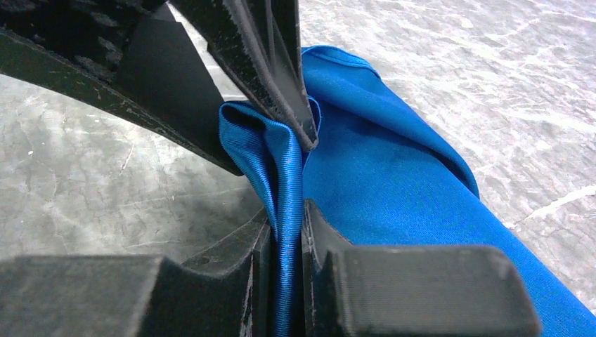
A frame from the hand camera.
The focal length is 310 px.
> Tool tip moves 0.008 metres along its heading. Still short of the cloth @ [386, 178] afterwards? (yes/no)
yes
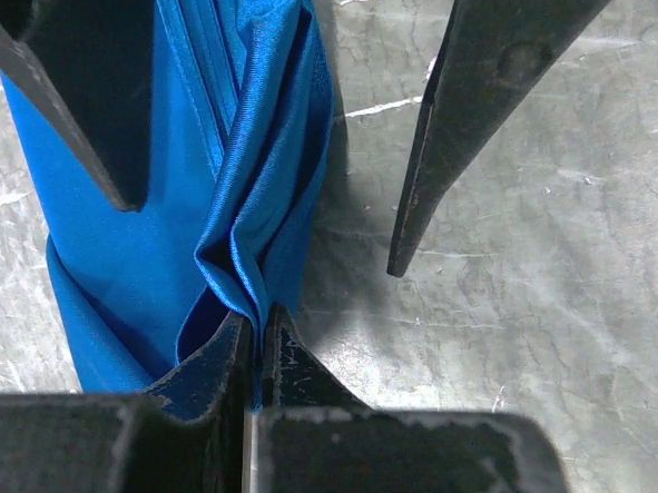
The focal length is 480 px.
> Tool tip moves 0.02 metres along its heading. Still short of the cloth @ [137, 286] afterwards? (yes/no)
yes
